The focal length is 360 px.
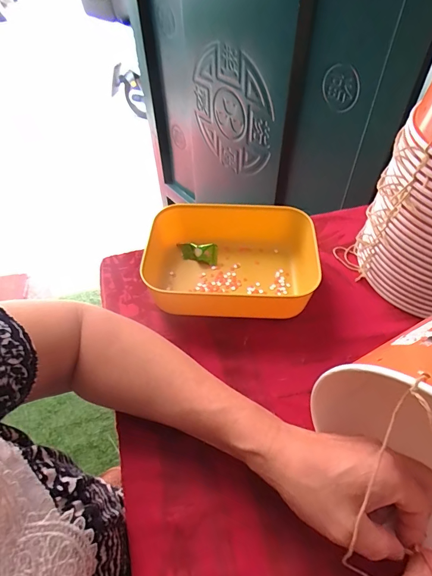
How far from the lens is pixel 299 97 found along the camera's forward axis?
635 mm

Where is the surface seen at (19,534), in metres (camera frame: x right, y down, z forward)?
(-0.110, 0.138, 0.203)

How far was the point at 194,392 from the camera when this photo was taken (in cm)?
29.4

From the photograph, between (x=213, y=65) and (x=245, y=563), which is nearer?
(x=245, y=563)

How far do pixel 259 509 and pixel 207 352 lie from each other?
5.95 inches

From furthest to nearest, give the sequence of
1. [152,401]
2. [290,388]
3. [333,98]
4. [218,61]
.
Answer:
[218,61], [333,98], [290,388], [152,401]

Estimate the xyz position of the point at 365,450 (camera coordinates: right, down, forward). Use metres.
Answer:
(0.104, 0.113, 0.252)

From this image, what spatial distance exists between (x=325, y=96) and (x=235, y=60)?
21.4 cm

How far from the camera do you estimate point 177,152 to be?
1130mm

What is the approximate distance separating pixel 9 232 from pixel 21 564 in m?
0.444

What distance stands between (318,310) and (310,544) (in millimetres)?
223

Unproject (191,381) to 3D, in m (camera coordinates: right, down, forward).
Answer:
(-0.020, 0.078, 0.301)

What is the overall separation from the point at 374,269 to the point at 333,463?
0.254 metres

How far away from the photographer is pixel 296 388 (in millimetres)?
360

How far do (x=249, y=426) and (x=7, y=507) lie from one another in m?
0.159

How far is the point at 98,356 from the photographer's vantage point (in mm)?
311

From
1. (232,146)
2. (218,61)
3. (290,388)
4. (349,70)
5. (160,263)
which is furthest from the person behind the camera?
(232,146)

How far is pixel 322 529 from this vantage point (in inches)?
9.35

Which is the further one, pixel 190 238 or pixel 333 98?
pixel 333 98

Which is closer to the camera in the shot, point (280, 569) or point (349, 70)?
point (280, 569)

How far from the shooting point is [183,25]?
796mm

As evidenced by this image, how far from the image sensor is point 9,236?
1.728 ft

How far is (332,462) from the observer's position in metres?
0.248
